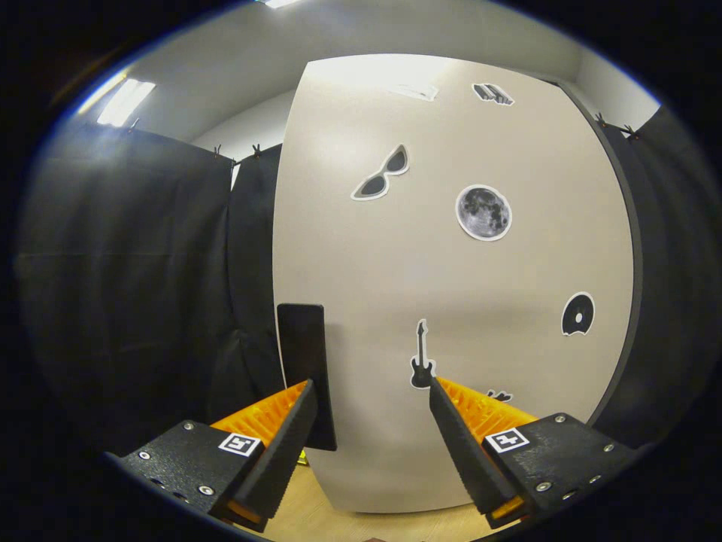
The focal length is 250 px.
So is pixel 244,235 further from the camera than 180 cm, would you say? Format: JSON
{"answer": false}
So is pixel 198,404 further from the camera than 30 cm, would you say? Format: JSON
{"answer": true}
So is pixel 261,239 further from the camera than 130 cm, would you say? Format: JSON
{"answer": false}
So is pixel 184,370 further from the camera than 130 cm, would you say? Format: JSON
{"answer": false}
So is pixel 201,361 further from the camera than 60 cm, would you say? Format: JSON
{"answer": true}
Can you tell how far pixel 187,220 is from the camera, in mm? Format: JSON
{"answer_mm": 791}
